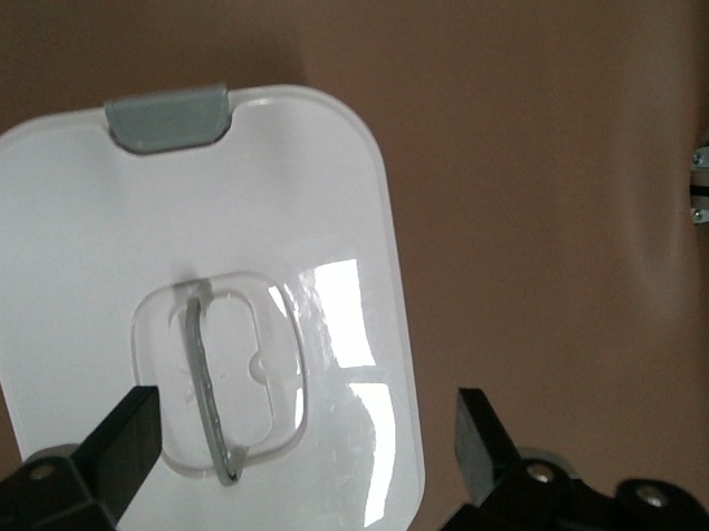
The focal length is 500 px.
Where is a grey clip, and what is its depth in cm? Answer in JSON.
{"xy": [175, 119], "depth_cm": 26.8}
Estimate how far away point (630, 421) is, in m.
0.56
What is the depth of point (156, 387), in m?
0.15
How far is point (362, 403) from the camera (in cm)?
32.3
